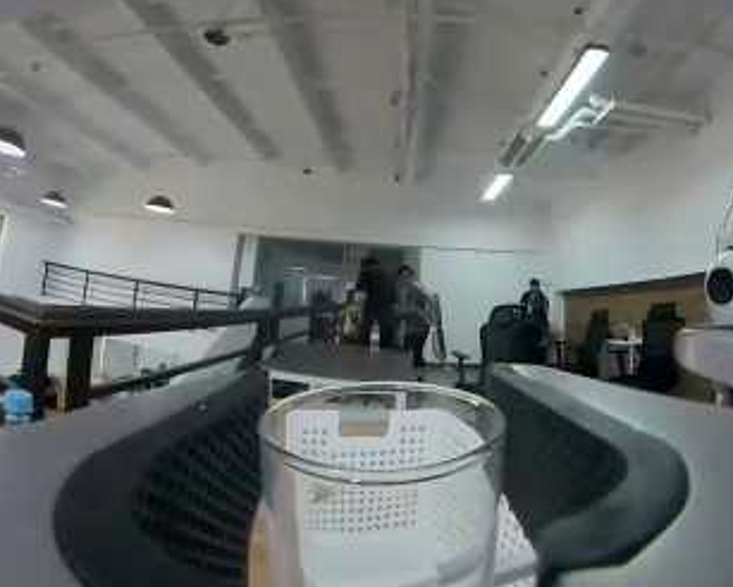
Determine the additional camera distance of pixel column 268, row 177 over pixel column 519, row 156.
Approx. 2.96 meters.

